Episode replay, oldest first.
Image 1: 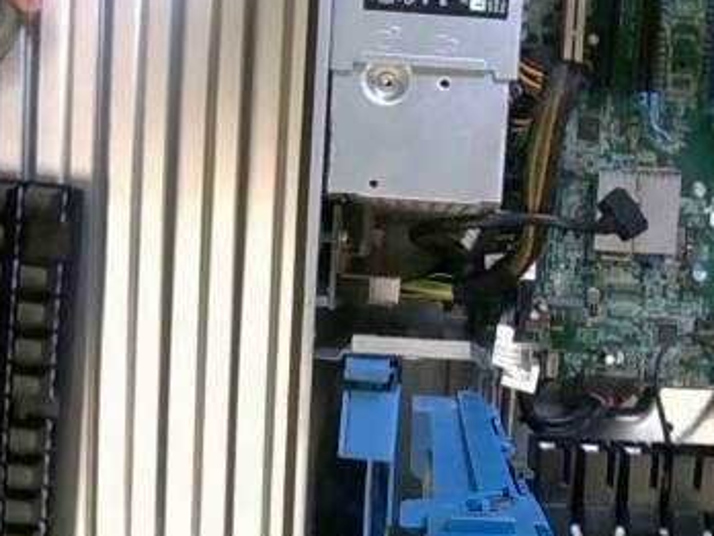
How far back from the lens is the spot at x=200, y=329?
It's about 46.8 centimeters away.
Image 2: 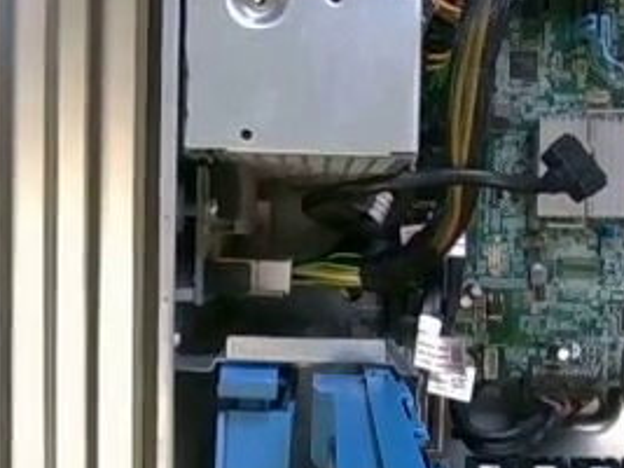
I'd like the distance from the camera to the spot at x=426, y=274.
Depth: 33.4 centimeters.
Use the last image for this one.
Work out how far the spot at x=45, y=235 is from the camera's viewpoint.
Roughly 41.8 centimeters.
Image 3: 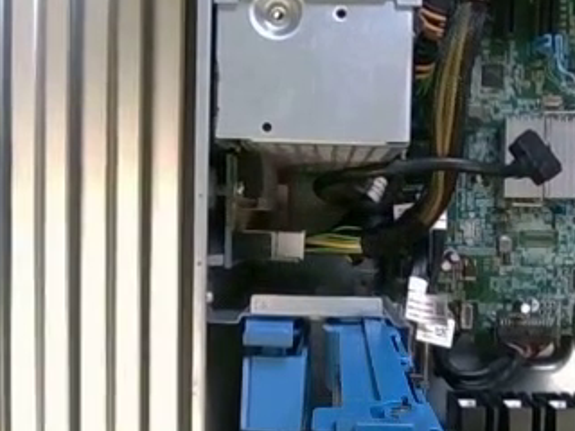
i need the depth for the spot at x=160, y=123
40.2 centimeters, roughly.
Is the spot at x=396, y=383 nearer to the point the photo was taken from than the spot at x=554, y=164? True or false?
true
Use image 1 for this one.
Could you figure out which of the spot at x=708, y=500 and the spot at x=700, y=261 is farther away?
That would be the spot at x=700, y=261.
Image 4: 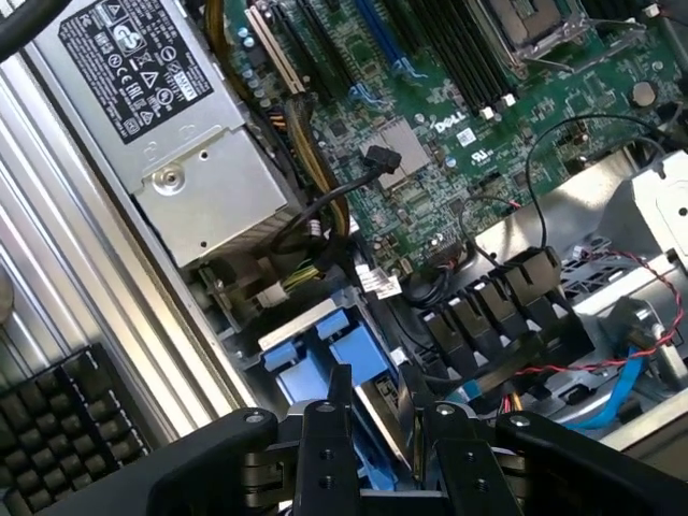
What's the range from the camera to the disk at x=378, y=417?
About 23.0 centimeters.
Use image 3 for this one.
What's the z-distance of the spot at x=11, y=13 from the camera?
That's 41.0 centimeters.
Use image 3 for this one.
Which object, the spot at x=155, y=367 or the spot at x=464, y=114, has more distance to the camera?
That would be the spot at x=155, y=367.
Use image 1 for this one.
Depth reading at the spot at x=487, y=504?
The spot at x=487, y=504 sits about 13.6 centimeters away.
